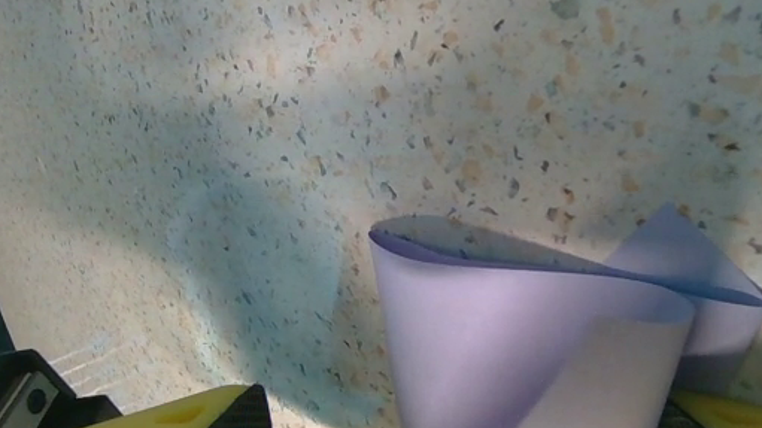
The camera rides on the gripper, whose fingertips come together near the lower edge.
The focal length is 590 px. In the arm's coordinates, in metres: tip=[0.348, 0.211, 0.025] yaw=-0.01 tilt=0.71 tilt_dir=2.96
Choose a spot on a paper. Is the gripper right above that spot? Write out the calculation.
Paper: at (534, 370)
Where the gripper would land: (519, 363)
Gap right in the picture: about 0.002 m
Gap up in the picture: about -0.001 m
Picture right, in the arm's axes = (cos(yaw), sin(yaw)) = (cos(-0.01), sin(-0.01)) = (1.000, -0.010)
Picture up, in the arm's axes = (-sin(yaw), cos(yaw)) = (0.010, 1.000)
Move = gap right * picture right + gap up * picture up = 0.002 * (1.000, -0.010) + (-0.001) * (0.010, 1.000) = (0.002, -0.001) m
New position = tip + move = (0.348, 0.211) + (0.002, -0.001) = (0.350, 0.210) m
Length of the move = sqrt(0.002^2 + (-0.001)^2) = 0.002 m
Lined up (within 0.02 m)? 0.002 < 0.02, so yes
